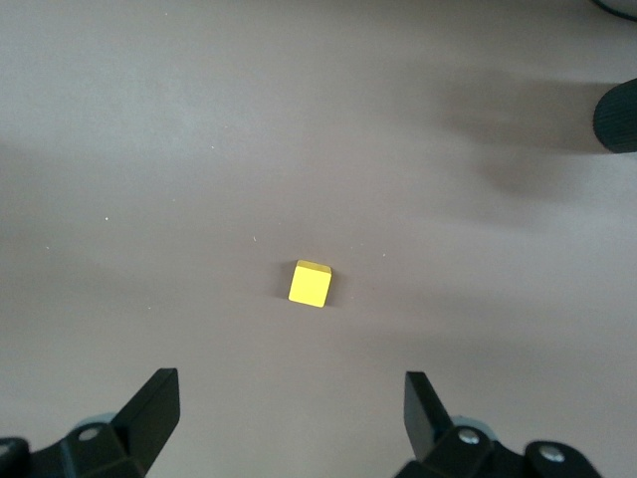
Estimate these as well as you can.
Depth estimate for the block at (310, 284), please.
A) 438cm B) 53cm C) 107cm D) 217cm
B)
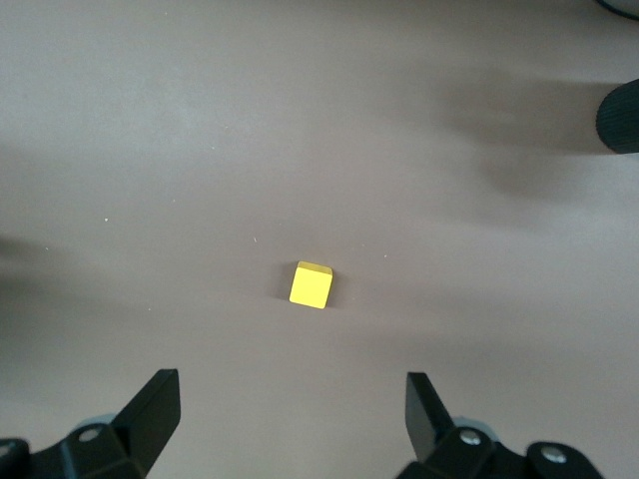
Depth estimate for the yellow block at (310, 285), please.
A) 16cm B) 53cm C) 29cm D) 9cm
B)
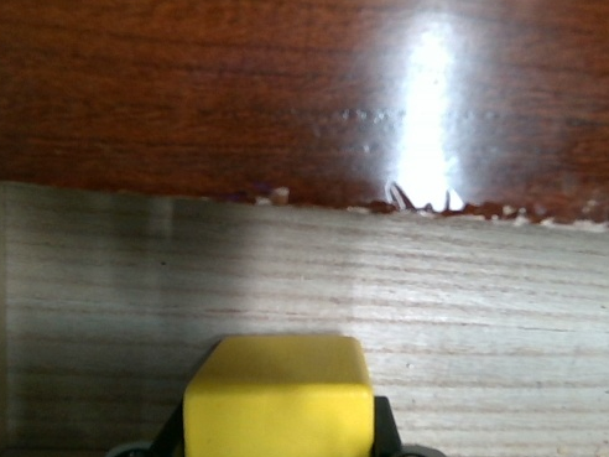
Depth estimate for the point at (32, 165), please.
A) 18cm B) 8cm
B)
